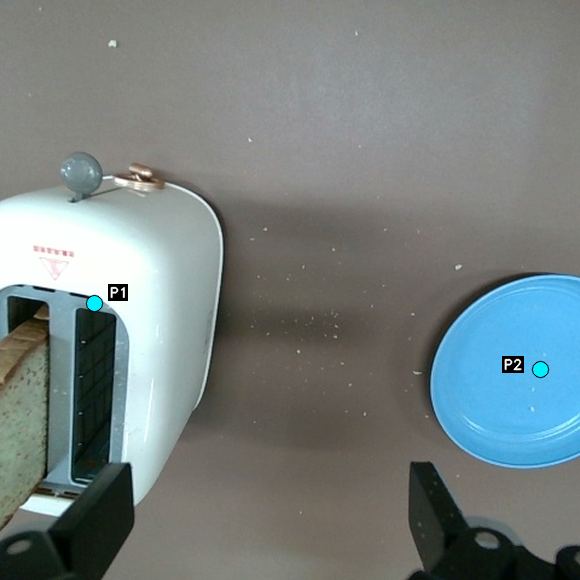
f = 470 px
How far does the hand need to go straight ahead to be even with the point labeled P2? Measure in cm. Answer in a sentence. In the gripper's forward direction, the gap from the tips to the point labeled P2 measures 28.3 cm.
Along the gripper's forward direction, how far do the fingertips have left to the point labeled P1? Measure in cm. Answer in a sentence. Along the tool axis, the point labeled P1 sits beyond the tool tip by 11.8 cm.
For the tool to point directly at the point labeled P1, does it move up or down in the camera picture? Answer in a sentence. In my own camera frame, to point at the point labeled P1 I have to go up.
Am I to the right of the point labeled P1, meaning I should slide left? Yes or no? yes
